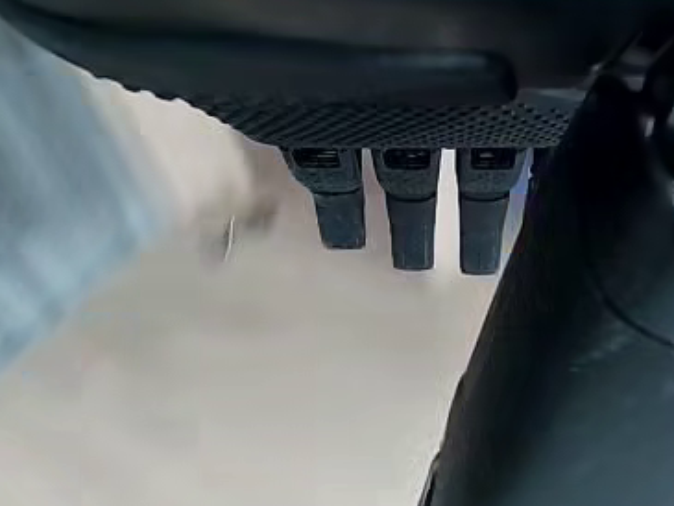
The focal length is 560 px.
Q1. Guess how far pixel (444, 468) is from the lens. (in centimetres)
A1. 7.0

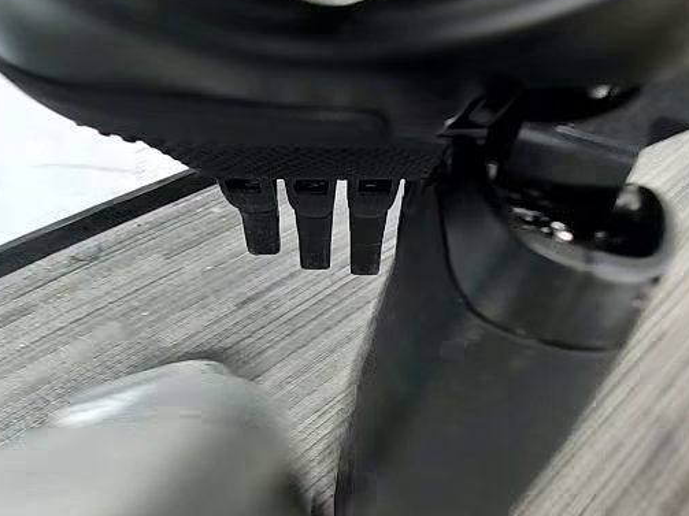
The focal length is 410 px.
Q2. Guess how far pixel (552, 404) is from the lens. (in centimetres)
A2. 6.5

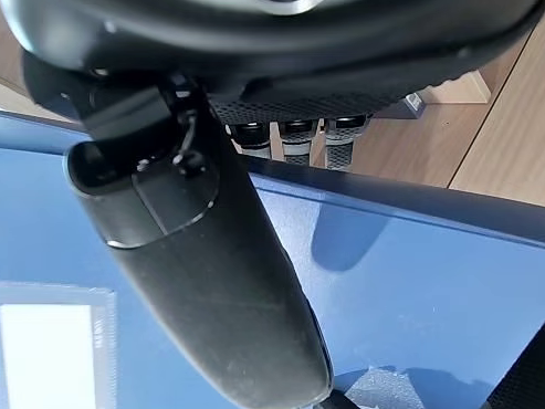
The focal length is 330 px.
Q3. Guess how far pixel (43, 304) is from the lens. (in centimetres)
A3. 12.6

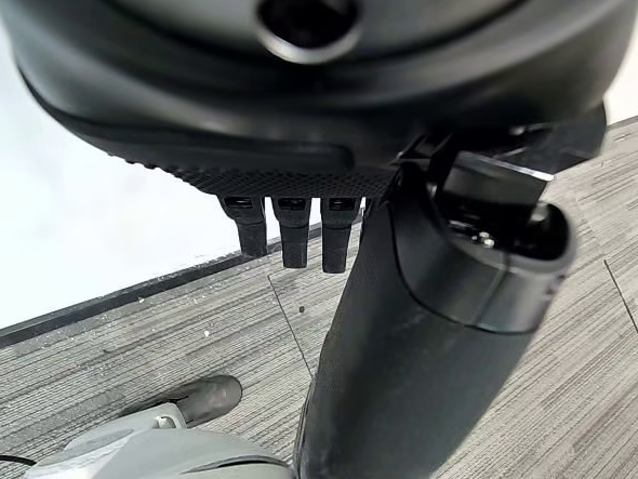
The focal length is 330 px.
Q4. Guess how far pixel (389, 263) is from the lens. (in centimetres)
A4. 6.2

